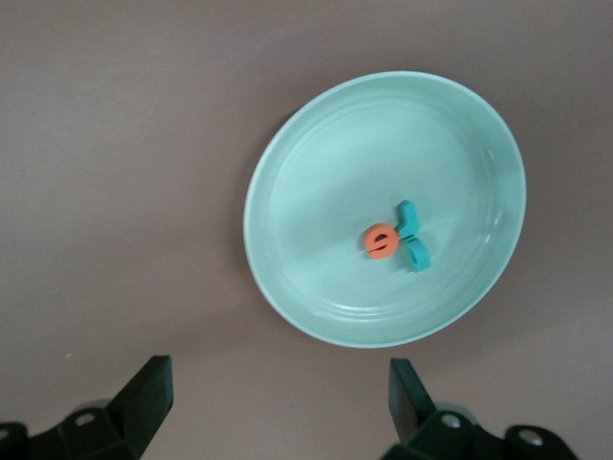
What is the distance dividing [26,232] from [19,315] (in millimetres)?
69

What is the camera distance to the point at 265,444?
34.7cm

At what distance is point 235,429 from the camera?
0.34m

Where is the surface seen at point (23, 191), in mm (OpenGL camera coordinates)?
(-188, 27, -242)

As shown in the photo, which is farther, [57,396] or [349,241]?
[57,396]

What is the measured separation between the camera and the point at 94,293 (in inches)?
10.75

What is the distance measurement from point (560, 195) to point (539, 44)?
0.11 m

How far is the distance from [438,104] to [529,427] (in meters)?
0.20

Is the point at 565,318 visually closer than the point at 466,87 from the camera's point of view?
No

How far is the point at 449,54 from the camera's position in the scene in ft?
0.80

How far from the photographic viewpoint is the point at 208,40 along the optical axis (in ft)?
0.74

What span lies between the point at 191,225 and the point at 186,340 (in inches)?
3.88

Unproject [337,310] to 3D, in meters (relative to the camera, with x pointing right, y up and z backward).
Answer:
(0.022, -0.061, -0.289)

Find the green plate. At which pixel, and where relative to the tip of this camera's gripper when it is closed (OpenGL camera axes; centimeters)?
(287, 192), offset (-0.4, 8.7, -9.2)

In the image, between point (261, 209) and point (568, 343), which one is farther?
point (568, 343)

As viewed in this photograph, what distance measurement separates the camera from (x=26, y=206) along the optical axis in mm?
246

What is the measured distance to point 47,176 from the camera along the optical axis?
241 mm

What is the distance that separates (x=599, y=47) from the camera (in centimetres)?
25.4
